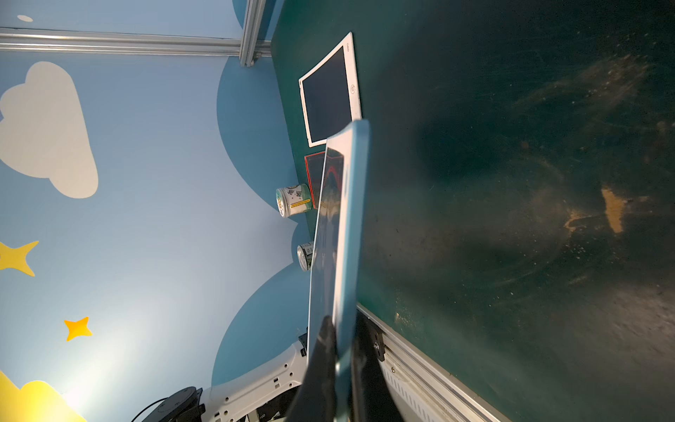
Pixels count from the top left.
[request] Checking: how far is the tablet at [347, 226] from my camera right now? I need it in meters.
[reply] About 0.077 m
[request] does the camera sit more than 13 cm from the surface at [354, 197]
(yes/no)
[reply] No
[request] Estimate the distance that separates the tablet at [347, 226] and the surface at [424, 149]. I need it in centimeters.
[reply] About 24.9 cm
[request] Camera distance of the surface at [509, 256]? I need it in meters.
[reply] About 0.230 m
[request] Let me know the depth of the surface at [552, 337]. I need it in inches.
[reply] About 8.4 in
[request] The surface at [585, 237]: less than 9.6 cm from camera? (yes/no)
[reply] No
